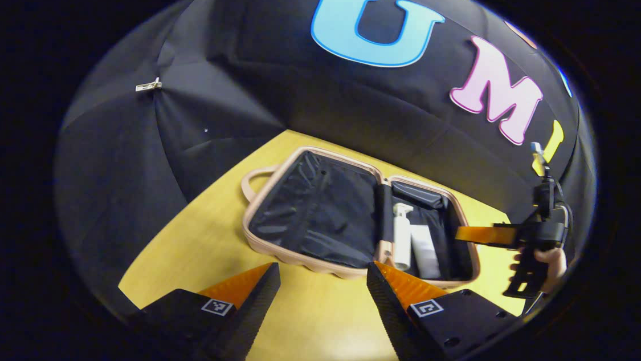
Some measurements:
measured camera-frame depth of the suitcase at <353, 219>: 0.323m.
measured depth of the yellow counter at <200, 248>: 0.249m.
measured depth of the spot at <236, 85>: 0.491m.
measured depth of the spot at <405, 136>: 0.515m.
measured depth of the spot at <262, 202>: 0.294m.
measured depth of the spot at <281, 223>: 0.283m.
